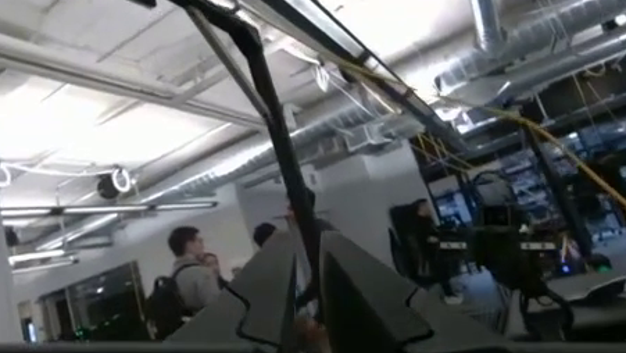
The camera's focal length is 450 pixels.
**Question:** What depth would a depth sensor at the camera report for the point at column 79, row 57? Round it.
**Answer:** ~10 feet.

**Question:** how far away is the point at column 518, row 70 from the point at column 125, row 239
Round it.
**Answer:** ~16 feet.

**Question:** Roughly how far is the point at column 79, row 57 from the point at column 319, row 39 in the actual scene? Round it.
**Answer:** ~6 feet.

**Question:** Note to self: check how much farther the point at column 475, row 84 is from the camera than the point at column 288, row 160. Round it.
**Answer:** ~14 feet.

